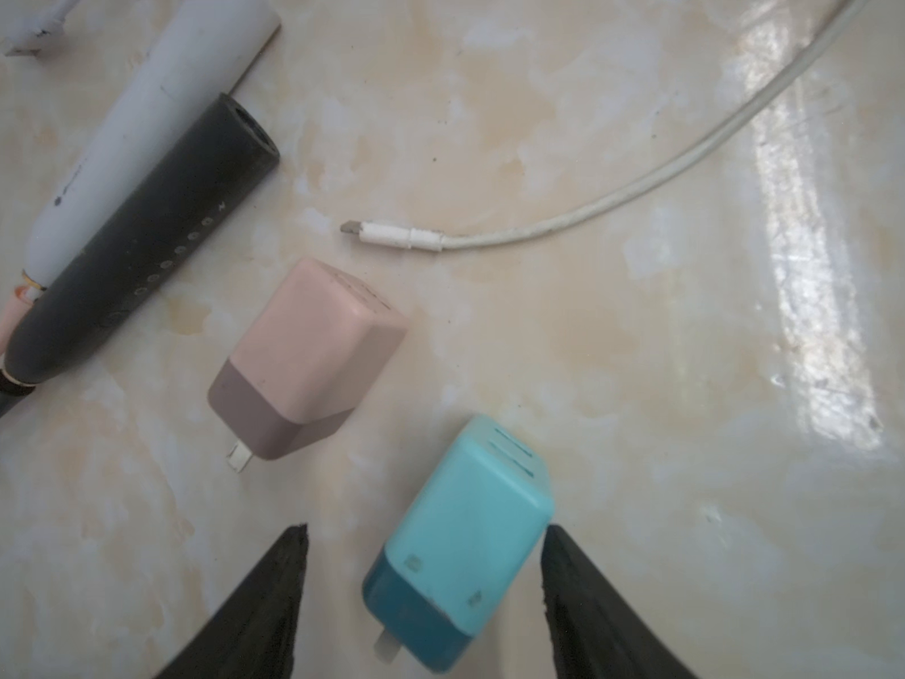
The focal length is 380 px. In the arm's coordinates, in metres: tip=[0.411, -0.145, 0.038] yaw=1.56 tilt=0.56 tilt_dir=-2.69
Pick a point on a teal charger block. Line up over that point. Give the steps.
Teal charger block: pixel (465, 531)
Going straight down, the gripper lands at: (427, 548)
Offset right in the image: about 0.012 m
Offset up in the image: about 0.012 m
Image right, in the arm's axes = (cos(yaw), sin(yaw)) = (cos(1.56), sin(1.56)) = (0.011, 1.000)
Image up, in the arm's axes = (-sin(yaw), cos(yaw)) = (-1.000, 0.011)
Move = offset right * image right + offset up * image up = 0.012 * (0.011, 1.000) + 0.012 * (-1.000, 0.011) = (-0.012, 0.012) m
New position = tip + move = (0.411, -0.145) + (-0.012, 0.012) = (0.399, -0.133) m
Length of the move = sqrt((-0.012)^2 + 0.012^2) = 0.017 m
Lined up before moving (within 0.02 m)? 0.017 < 0.02, so yes
